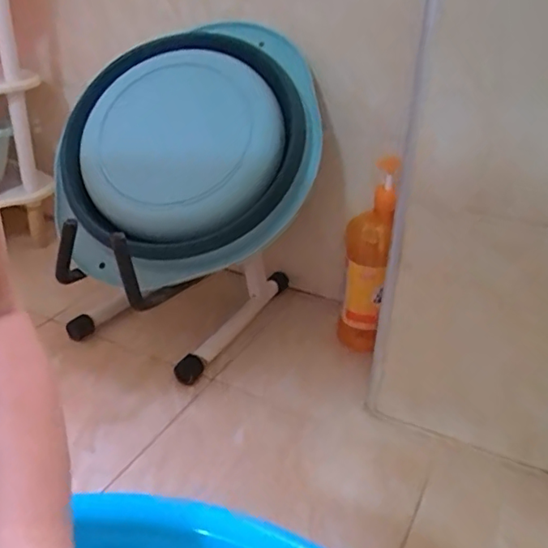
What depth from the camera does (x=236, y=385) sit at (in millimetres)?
766

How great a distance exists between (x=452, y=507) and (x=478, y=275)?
244 millimetres

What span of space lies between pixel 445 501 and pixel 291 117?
1.602 feet

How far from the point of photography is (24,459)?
0.886 ft

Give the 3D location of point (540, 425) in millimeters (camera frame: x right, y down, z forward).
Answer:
(299, 171, 639)

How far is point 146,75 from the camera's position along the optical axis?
2.469ft

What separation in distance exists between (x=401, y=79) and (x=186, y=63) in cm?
27.8

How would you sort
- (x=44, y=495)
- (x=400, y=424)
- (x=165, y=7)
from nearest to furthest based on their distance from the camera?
(x=44, y=495) → (x=400, y=424) → (x=165, y=7)

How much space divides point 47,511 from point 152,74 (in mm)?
613

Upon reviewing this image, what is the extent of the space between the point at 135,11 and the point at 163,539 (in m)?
0.82

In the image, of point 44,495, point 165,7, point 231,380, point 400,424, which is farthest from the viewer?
point 165,7

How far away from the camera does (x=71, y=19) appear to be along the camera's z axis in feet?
3.13

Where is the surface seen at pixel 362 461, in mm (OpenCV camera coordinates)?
(100, 212, 640)

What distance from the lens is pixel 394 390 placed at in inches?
27.55

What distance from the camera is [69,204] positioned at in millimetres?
759

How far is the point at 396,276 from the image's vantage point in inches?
24.82

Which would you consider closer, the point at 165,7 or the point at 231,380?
the point at 231,380

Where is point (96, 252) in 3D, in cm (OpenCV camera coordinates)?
(-23.3, -2.8, 74.7)

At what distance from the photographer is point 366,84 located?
0.75m

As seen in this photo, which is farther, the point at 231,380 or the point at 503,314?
the point at 231,380

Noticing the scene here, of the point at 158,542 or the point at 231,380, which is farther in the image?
the point at 231,380

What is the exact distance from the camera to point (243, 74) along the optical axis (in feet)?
2.44

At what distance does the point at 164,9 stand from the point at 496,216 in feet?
2.04
